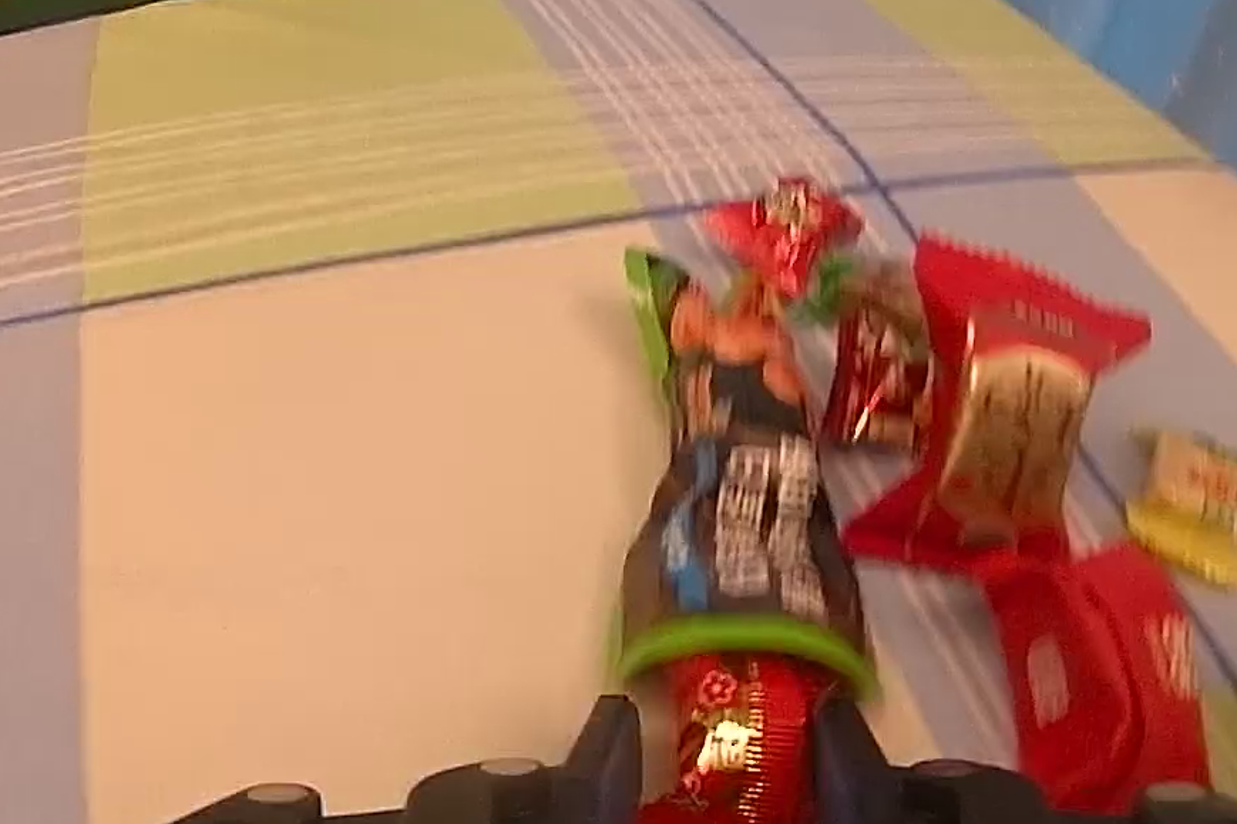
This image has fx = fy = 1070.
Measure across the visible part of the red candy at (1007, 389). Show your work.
Actual size ≈ 6.4 cm
Opposite edges: (961, 569), (1038, 272)
Apparent size = √((1038 - 961)² + (569 - 272)²) = 307 px
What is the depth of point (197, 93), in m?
0.288
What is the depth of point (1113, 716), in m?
0.171
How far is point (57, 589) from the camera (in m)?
0.172
